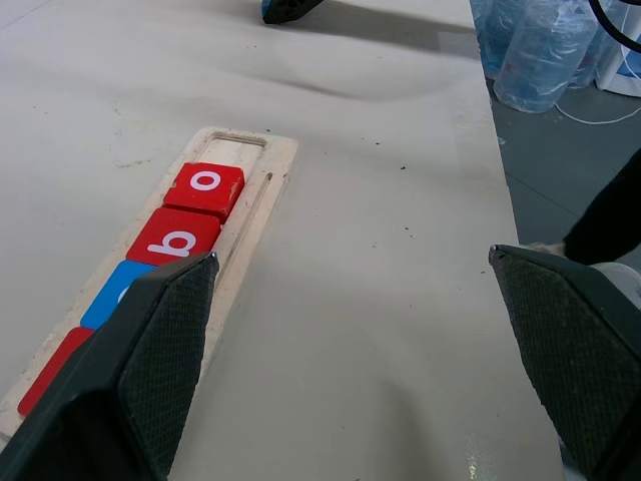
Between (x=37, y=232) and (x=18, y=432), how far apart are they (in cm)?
16.4

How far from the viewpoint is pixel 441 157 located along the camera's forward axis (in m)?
0.227

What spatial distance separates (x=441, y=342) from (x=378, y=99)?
17.5 cm

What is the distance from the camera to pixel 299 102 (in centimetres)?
25.9

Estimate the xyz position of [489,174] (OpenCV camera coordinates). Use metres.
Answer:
(0.094, -0.038, 0.219)

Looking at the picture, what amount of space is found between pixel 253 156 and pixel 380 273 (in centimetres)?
10.0

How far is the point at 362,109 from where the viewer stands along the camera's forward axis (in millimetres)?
256

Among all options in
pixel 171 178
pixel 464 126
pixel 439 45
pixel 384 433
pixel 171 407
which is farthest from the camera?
pixel 439 45

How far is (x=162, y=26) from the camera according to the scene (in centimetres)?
33.0

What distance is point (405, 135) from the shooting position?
0.786ft

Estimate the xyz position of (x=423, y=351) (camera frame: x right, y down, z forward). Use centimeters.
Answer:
(3.9, 4.1, 14.9)

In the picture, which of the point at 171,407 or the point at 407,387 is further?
the point at 407,387

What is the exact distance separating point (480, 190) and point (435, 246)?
0.168 feet

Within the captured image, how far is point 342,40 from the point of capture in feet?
1.051

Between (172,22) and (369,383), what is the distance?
34.2cm

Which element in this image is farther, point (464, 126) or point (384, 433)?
point (464, 126)

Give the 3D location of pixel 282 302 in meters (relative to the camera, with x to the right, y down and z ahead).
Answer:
(-0.015, 0.024, 0.163)

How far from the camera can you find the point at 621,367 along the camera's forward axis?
0.200ft

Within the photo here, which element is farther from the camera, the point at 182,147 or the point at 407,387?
the point at 182,147

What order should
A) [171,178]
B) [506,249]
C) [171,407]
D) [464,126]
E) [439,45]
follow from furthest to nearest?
1. [439,45]
2. [464,126]
3. [171,178]
4. [506,249]
5. [171,407]

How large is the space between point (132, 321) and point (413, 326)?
0.115 meters

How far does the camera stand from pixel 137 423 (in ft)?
0.198

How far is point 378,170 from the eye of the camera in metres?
0.218
